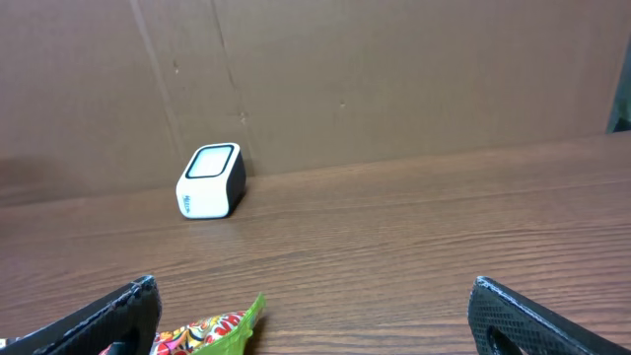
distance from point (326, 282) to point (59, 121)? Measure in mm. approx 646 millimetres
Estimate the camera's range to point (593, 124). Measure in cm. It's roughly 58 centimetres from the lens.
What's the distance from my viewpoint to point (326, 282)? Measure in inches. Roughly 14 inches.
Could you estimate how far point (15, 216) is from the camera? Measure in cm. That's 67 centimetres.
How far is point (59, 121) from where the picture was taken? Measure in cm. 64 centimetres.
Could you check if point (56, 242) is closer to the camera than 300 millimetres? nope
